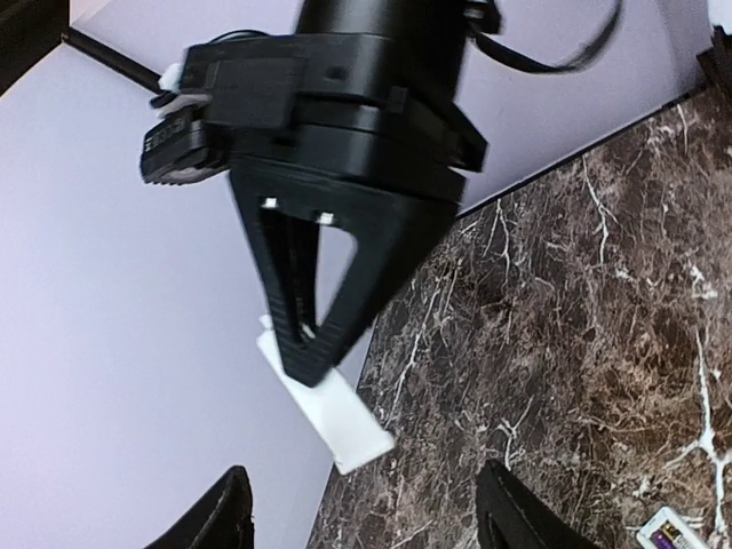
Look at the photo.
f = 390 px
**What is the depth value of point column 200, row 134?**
Depth: 0.139 m.

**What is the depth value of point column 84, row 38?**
Depth: 0.604 m.

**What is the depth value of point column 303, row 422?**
Depth: 0.695 m.

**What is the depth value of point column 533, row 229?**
Depth: 0.532 m.

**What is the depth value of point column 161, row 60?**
Depth: 0.650 m.

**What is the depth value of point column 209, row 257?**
Depth: 0.691 m.

